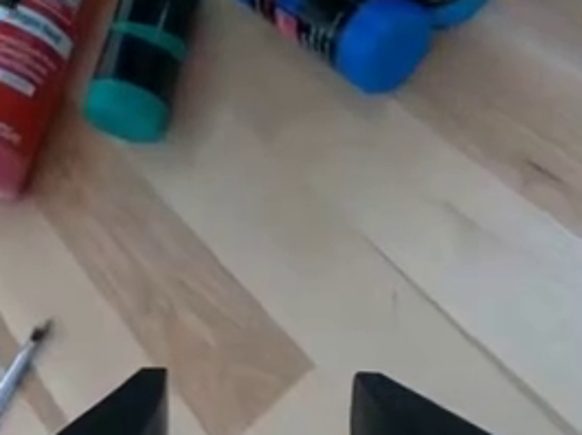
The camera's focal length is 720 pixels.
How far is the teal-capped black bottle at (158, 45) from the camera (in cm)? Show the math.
Real span ≈ 3.5 cm
Endpoints: (105, 31), (188, 53)
Span in pixels = √((188 − 105)² + (53 − 31)²) = 86 px
Depth = focal length × real span ÷ span in pixels = 720 × 3.5 ÷ 86 = 29.3 cm
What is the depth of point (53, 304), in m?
0.31
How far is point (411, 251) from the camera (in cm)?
24.3
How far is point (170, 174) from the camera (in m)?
0.30
